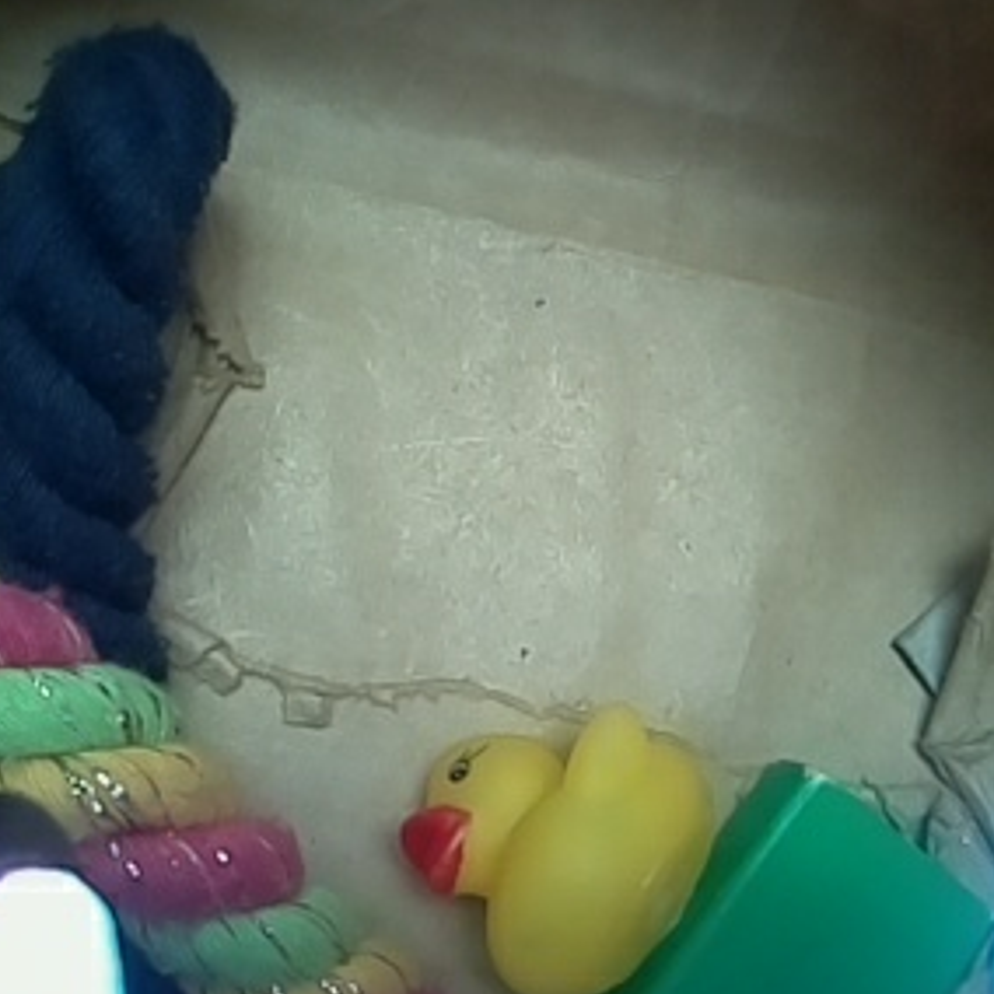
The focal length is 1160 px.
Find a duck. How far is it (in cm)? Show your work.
Position in the image: (586, 848)
Edge pixels: (495, 737), (657, 943)
Span in pixels = √((657 - 495)² + (943 - 737)²) = 262 px
Real span ≈ 2.9 cm
Depth = focal length · real span / span in pixels = 1160 · 2.9 / 262 = 12.8 cm
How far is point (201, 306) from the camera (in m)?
0.145
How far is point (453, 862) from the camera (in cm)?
12.4
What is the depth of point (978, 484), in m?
0.156
